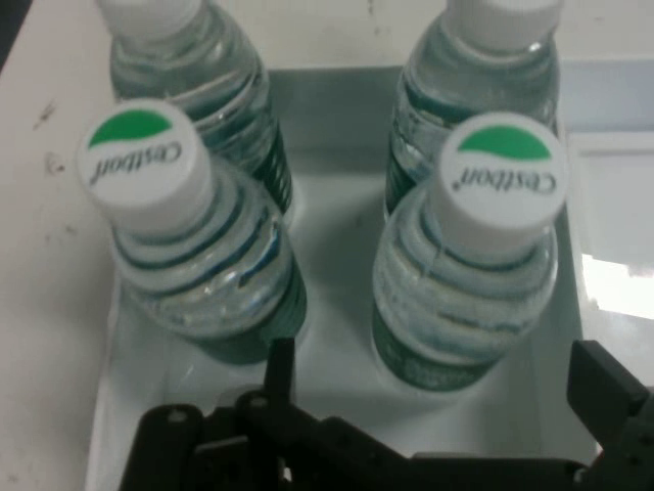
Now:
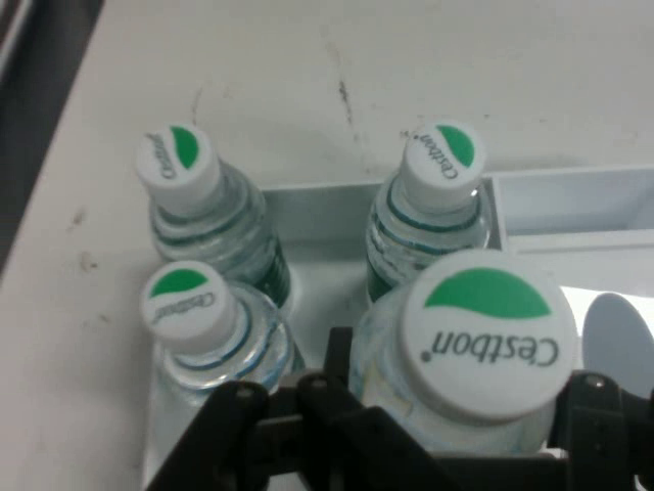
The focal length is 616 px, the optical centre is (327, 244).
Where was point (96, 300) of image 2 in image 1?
[63, 208]
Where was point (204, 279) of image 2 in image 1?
[169, 125]
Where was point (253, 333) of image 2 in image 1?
[237, 221]
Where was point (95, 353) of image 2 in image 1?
[59, 269]
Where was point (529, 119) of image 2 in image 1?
[586, 15]
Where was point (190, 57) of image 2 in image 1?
out of view
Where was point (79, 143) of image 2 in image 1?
[50, 28]
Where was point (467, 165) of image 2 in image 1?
out of view
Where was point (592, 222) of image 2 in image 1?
out of view
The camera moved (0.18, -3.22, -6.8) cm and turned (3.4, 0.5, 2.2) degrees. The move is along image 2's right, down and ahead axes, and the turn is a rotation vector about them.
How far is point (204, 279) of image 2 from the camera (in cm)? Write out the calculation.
Same point in image 1: (169, 125)
Lens distortion: small
Corrected for the turn = (169, 125) rotated by (-3.4, -0.5, -2.2) degrees = (161, 168)
Parallax in y = 168 - 279 = -111 px
Pixels from centre = 168 - 244 = -76 px
Depth = (focal length · move down - pixels from centre · move ahead) / parallax = (616 · (-3.22) - (-76) · (-6.8)) / (-111) = (-1983.52 - 516.8) / (-111) = -2500.32 / (-111) = 22.5 cm
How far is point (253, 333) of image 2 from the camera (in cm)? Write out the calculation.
Same point in image 1: (237, 221)
Lens distortion: small
Corrected for the turn = (237, 221) rotated by (-3.4, -0.5, -2.2) degrees = (231, 261)
Parallax in y = 261 - 333 = -72 px
Pixels from centre = 261 - 244 = 17 px
Depth = (focal length · move down - pixels from centre · move ahead) / parallax = (616 · (-3.22) - 17 · (-6.8)) / (-72) = (-1983.52 - (-115.6)) / (-72) = -1867.92 / (-72) = 25.9 cm
